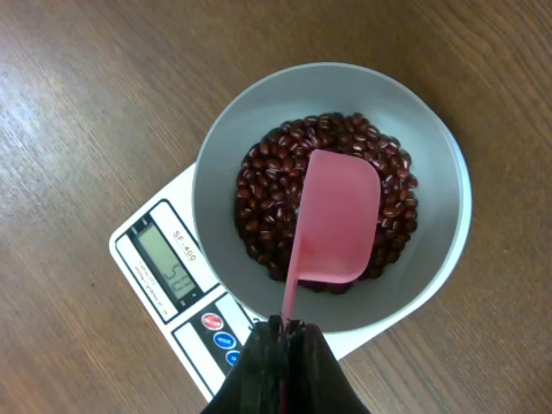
Question: Tell me whether the hand should shift up or down, as the wrist camera sees it, to point at the pink scoop at pixel (340, 190).
Answer: Shift up.

Question: How far should I advance the hand so its fingertips are level with the bowl at pixel (315, 87), in cm?
Answer: Still 11.5 cm.

Question: Should the arm shift up or down, in the image from its camera, to be aimed at the bowl at pixel (315, 87)?
Answer: Move the hand up.

Question: What's the left-right separation from the fingertips to the scale at pixel (202, 321), in cm?
Answer: Best guess: 6.0 cm to the left.

Question: From where this photo was taken, how far away is the scale at pixel (202, 321), in cm?
Answer: 24.4 cm.

Question: Still short of the pink scoop at pixel (340, 190) after the jaws advance 2 cm straight ahead? (yes/no)
Answer: yes

